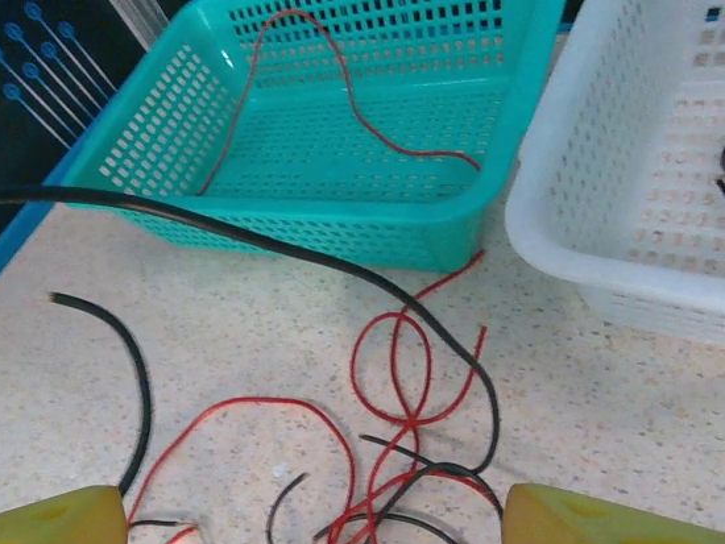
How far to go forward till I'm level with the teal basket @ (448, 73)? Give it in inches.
16.6 in

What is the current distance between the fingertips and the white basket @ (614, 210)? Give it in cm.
30.5 cm

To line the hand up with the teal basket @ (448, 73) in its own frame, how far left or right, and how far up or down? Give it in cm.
Right by 12.0 cm, up by 6.9 cm

